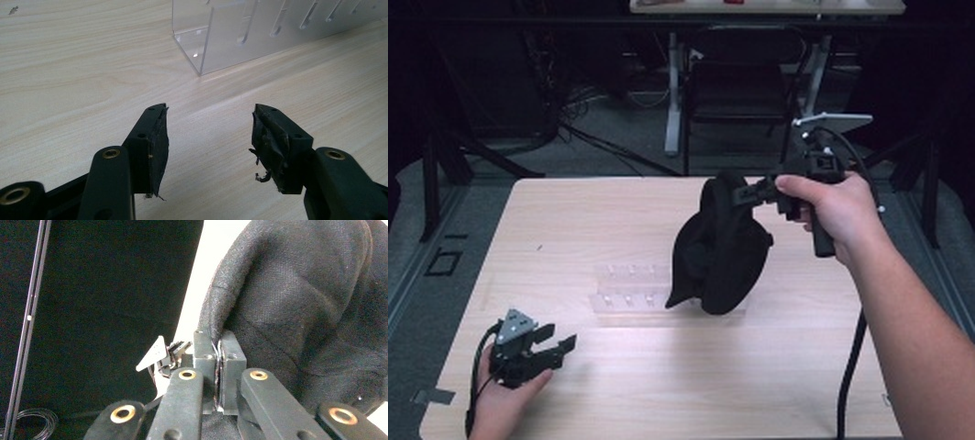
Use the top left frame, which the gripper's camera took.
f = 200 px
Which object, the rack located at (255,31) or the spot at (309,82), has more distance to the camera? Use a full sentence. Measured from the camera, the farther of the rack located at (255,31) and the spot at (309,82) is the spot at (309,82).
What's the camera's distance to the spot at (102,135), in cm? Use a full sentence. The z-distance from the camera to the spot at (102,135) is 14.8 cm.
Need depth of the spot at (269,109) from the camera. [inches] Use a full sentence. From where the picture was taken, the spot at (269,109) is about 3.8 in away.
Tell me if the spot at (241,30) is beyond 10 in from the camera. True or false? False
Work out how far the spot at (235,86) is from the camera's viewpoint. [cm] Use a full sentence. The distance between the lens and the spot at (235,86) is 18.8 cm.
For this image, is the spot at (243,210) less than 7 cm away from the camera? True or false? False
